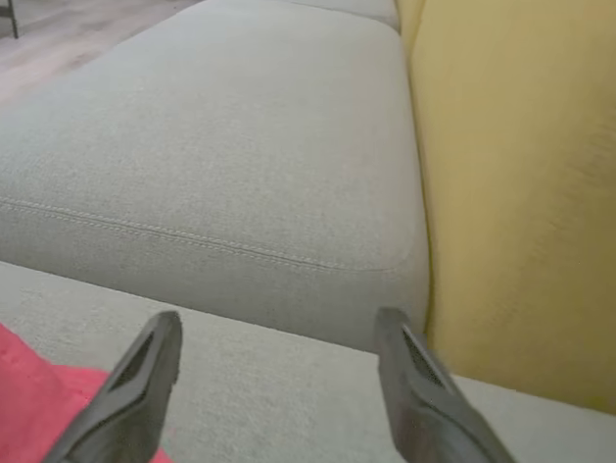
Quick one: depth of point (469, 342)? 17.5 inches
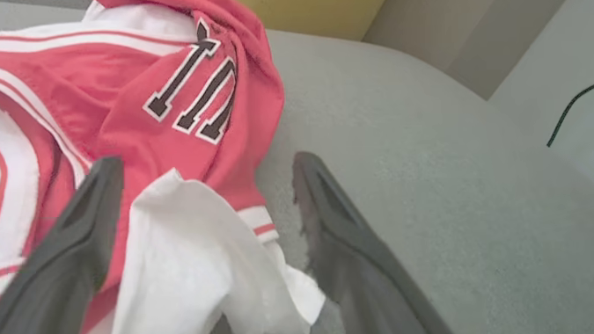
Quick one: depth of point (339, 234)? 3.3 inches
